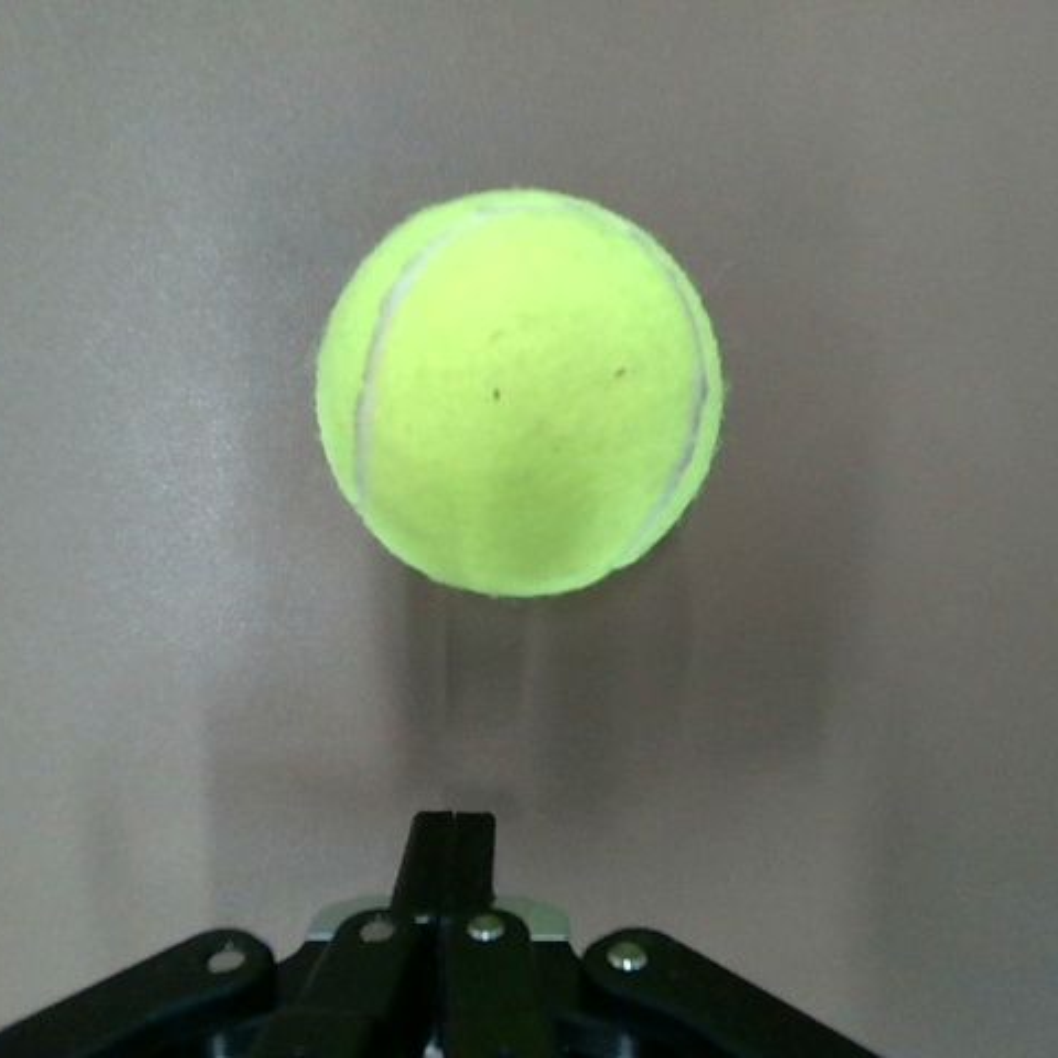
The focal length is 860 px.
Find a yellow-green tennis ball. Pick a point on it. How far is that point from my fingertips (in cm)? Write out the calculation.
Where the fingertips would meet: at (451, 861), depth ~ 16.4 cm
Yellow-green tennis ball: at (521, 380), depth ~ 10.4 cm
Ahead = object depth - fingertip depth = 10.4 - 16.4 = -6.0 cm
Right of the fingertips ~ 1.2 cm
Down from the fingertips ~ -8.1 cm
Distance = sqrt(ahead**2 + right**2 + down**2) = sqrt((-6.0)**2 + 1.2**2 + (-8.1)**2) = 10.2 cm
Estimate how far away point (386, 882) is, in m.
0.155
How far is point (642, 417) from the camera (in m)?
0.107
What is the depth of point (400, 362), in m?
0.107
